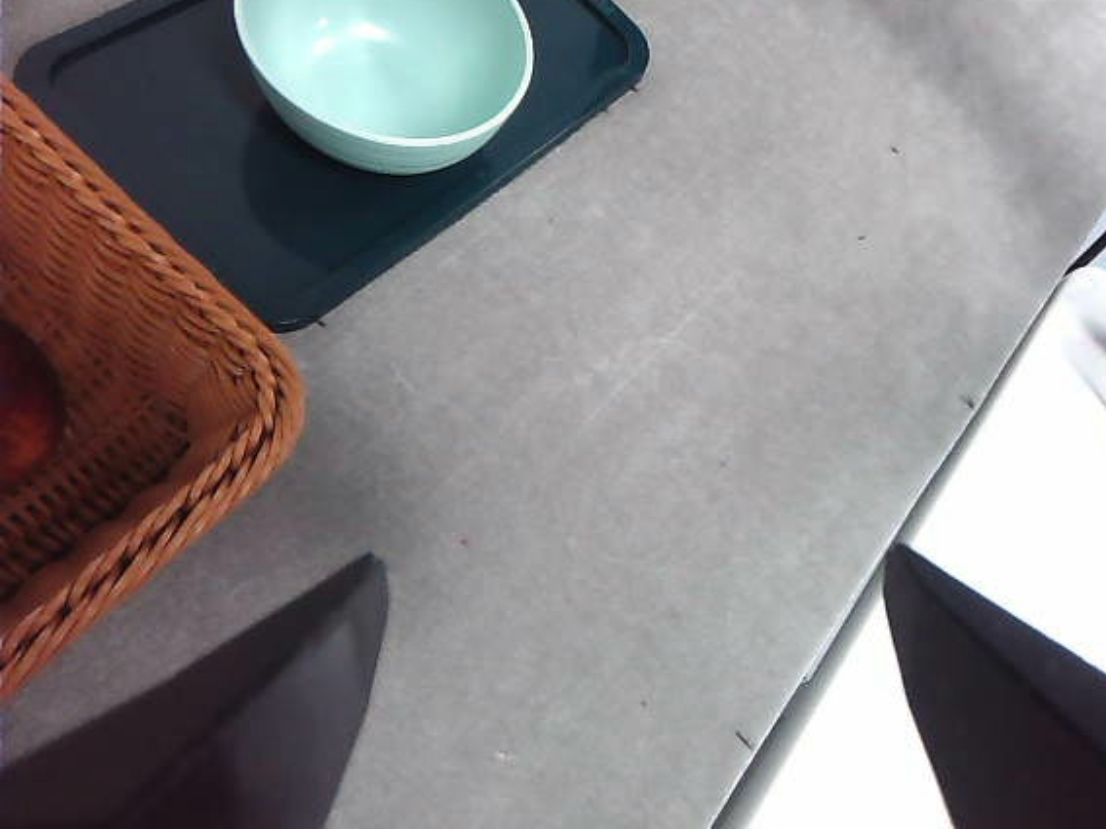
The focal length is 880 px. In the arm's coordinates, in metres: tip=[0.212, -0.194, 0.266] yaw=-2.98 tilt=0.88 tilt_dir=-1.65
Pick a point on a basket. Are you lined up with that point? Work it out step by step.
Basket: pixel (178, 400)
Where the gripper would land if lowered vertically: (462, 735)
Offset right in the image ~ -0.115 m
Offset up in the image ~ 0.107 m
Image right, in the arm's axes = (cos(yaw), sin(yaw)) = (cos(-2.98), sin(-2.98)) = (-0.987, -0.161)
Image up, in the arm's axes = (-sin(yaw), cos(yaw)) = (0.161, -0.987)
Move = offset right * image right + offset up * image up = -0.115 * (-0.987, -0.161) + 0.107 * (0.161, -0.987) = (0.131, -0.087) m
New position = tip + move = (0.212, -0.194) + (0.131, -0.087) = (0.343, -0.281) m
Length of the move = sqrt(0.131**2 + (-0.087)**2) = 0.157 m
Lined up (within 0.02 m)? 0.157 >= 0.02, so no
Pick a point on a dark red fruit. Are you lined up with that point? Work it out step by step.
Dark red fruit: pixel (22, 408)
Where the gripper would land if lowered vertically: (462, 735)
Offset right in the image ~ -0.149 m
Offset up in the image ~ 0.083 m
Image right, in the arm's axes = (cos(yaw), sin(yaw)) = (cos(-2.98), sin(-2.98)) = (-0.987, -0.161)
Image up, in the arm's axes = (-sin(yaw), cos(yaw)) = (0.161, -0.987)
Move = offset right * image right + offset up * image up = -0.149 * (-0.987, -0.161) + 0.083 * (0.161, -0.987) = (0.160, -0.058) m
New position = tip + move = (0.212, -0.194) + (0.160, -0.058) = (0.372, -0.252) m
Length of the move = sqrt(0.160**2 + (-0.058)**2) = 0.170 m
Lined up (within 0.02 m)? 0.170 >= 0.02, so no
